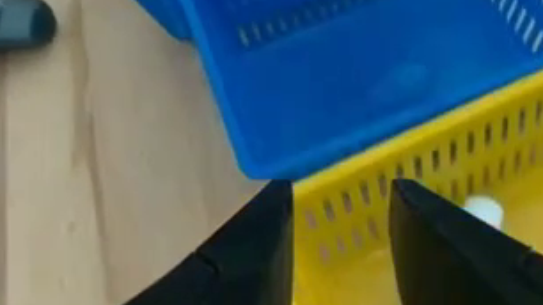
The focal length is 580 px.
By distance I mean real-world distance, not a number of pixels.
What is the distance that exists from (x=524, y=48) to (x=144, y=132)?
18.6 cm

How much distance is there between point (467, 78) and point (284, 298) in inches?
8.10

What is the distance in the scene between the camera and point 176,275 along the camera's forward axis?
2.74 inches

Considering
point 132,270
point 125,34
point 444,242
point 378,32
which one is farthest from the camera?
point 125,34

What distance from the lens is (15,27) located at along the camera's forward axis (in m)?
0.32

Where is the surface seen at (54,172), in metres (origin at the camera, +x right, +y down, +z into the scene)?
(-0.107, 0.010, 0.285)

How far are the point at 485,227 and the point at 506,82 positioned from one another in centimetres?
12.6

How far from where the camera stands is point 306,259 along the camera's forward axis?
214 mm

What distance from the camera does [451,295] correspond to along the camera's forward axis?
0.08 meters

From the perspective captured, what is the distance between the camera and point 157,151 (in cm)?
27.9

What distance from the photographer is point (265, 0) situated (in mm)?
271

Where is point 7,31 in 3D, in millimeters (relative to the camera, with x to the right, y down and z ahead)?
(-146, -68, 315)

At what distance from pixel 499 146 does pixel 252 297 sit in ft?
0.56

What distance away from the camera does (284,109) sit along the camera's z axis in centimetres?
27.4

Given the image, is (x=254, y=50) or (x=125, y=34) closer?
(x=254, y=50)

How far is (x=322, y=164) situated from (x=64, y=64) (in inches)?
7.41

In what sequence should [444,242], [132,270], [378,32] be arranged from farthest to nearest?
1. [378,32]
2. [132,270]
3. [444,242]

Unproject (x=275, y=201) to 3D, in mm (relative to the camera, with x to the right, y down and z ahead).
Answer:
(1, 8, 94)

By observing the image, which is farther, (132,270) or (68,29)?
(68,29)

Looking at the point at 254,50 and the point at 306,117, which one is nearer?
the point at 306,117

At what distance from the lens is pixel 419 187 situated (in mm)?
102

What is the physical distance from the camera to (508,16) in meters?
0.27

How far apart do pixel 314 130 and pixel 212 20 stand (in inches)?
2.75
